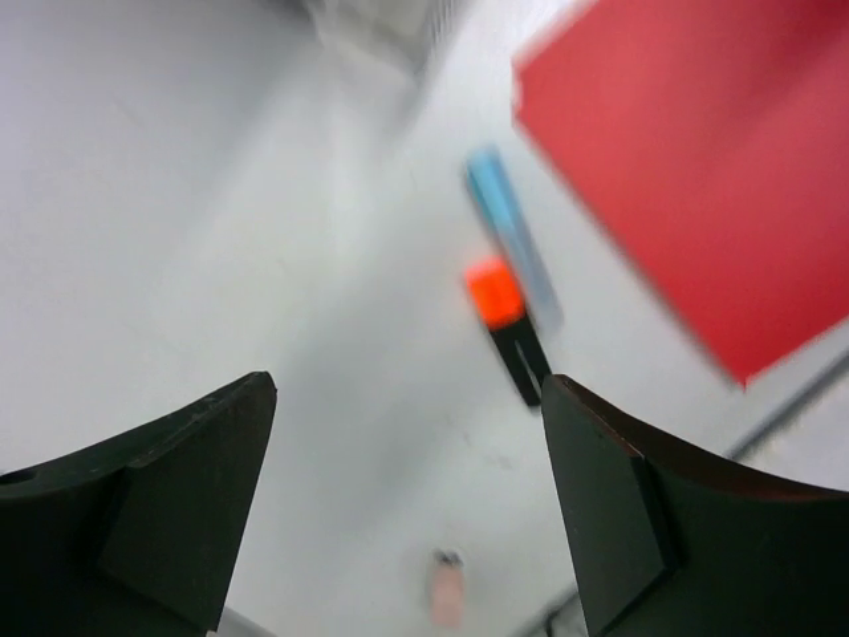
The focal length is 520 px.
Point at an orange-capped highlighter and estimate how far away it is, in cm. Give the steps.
Position in the image: (491, 282)
Edge pixels: (494, 341), (533, 323)
Apparent size = √((533 − 494)² + (341 − 323)²) = 43 px
True size ≈ 2.7 cm
Distance = focal length × true size / apparent size = 520 × 2.7 / 43 = 32.7 cm
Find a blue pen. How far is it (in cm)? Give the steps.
Position in the image: (487, 179)
Edge pixels: (476, 151), (549, 331)
Apparent size = √((549 − 476)² + (331 − 151)²) = 194 px
True size ≈ 12.4 cm
Distance = focal length × true size / apparent size = 520 × 12.4 / 194 = 33.2 cm
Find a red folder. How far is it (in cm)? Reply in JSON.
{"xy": [691, 116], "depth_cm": 29.5}
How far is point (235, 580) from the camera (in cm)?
43.0
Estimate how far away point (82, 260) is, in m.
0.352
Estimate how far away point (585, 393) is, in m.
0.125
